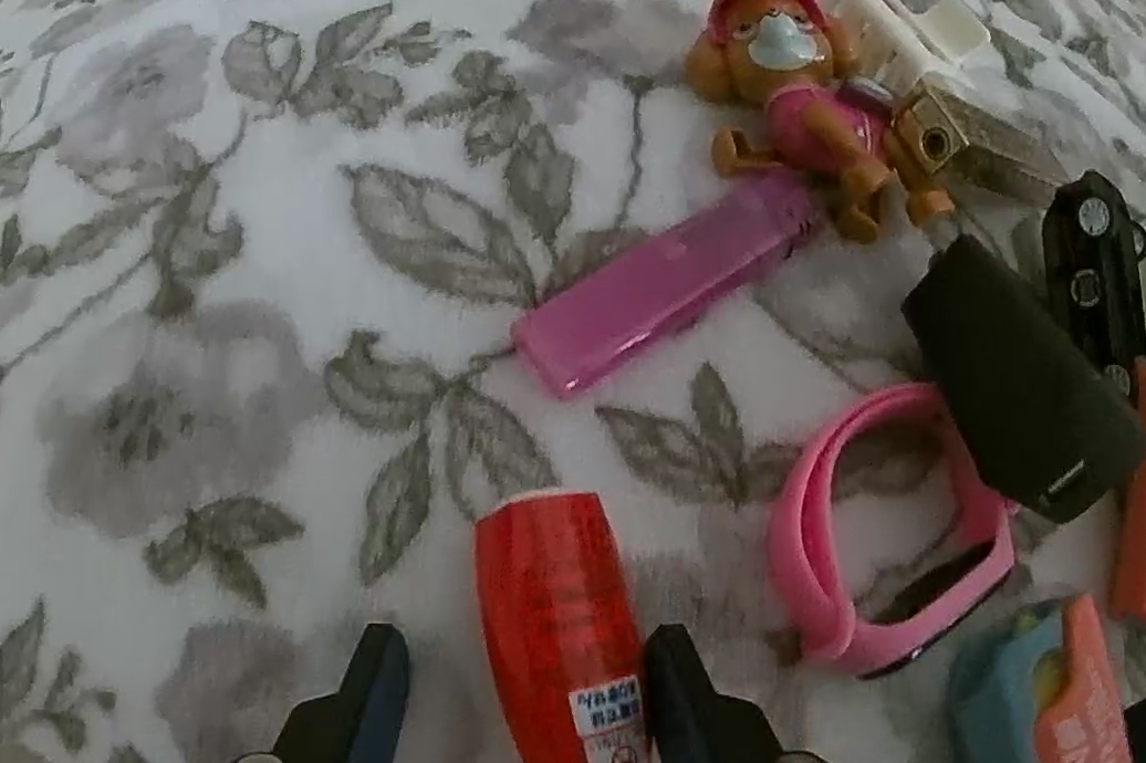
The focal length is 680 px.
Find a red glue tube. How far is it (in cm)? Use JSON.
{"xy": [562, 640], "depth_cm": 10.5}
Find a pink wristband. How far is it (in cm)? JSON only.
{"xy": [856, 646], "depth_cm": 10.8}
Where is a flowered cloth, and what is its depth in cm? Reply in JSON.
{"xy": [89, 372], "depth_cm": 14.3}
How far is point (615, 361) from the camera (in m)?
0.135
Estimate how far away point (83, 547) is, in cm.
13.1
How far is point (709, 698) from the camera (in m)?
0.092
